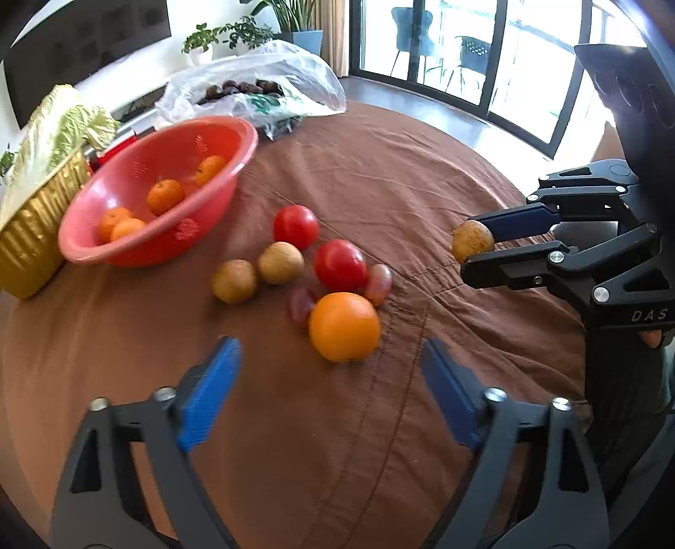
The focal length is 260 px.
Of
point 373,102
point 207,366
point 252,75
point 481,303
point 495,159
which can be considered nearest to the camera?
point 207,366

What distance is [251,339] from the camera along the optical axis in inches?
5.55

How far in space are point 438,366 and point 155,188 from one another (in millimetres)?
247

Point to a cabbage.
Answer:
(63,127)

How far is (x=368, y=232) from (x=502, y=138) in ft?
6.45

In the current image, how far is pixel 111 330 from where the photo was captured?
0.453ft

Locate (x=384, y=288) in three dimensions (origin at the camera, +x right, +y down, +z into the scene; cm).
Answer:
(3.1, 1.0, 14.8)

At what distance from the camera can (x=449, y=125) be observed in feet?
4.72

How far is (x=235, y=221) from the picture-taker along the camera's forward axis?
0.648 feet

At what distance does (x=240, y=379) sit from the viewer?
0.416 ft

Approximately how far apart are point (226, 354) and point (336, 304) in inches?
2.20

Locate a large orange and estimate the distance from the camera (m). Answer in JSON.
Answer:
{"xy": [344, 326], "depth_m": 0.117}

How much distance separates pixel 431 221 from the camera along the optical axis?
198 mm

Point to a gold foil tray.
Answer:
(30,237)

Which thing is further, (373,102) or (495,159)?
(373,102)

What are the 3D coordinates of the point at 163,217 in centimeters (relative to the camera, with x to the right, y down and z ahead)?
(-9.2, -2.9, 12.0)

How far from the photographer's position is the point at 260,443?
0.11 metres

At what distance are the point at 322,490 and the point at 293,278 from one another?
0.397 feet

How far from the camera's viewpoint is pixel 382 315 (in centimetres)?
15.0

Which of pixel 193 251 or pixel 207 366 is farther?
pixel 193 251

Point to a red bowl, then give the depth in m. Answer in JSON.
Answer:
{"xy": [106, 249], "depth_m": 0.109}
